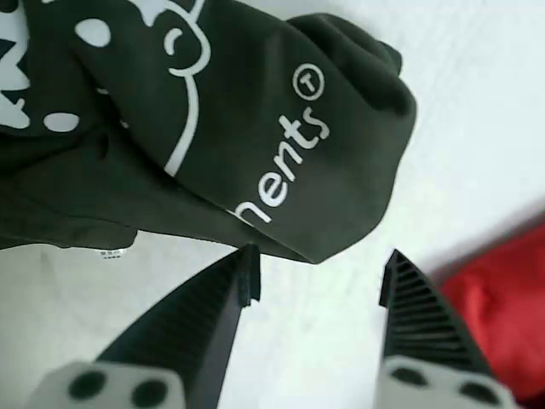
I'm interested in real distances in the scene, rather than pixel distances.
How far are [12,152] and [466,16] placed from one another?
20.7 cm

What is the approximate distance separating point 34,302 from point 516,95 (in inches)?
10.51

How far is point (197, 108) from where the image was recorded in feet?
0.54

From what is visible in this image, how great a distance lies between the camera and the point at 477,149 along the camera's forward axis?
7.39 inches

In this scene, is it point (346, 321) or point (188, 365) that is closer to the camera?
point (188, 365)

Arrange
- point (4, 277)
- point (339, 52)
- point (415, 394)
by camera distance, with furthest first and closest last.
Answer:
point (4, 277), point (339, 52), point (415, 394)

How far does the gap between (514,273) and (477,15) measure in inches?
4.74

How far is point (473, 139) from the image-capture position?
18.6cm

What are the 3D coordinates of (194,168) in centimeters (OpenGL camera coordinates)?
(-3.8, 1.6, -16.6)

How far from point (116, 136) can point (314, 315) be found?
0.458ft

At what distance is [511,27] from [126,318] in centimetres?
24.0

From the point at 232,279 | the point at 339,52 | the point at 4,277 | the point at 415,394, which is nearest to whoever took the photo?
the point at 415,394

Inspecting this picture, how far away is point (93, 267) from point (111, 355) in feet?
0.45

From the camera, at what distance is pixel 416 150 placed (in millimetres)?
187

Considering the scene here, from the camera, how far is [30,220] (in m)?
0.18

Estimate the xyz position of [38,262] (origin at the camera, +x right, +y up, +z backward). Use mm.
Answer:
(-127, -30, -202)

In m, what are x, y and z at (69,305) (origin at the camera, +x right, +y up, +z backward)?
(-0.116, -0.055, -0.211)

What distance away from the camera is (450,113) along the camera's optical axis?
18.2cm

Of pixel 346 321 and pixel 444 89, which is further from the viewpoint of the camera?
pixel 346 321

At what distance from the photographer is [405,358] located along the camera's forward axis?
0.265 ft

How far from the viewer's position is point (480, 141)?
0.611 ft

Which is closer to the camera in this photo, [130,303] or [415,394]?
[415,394]

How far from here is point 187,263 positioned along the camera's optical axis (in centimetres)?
20.5
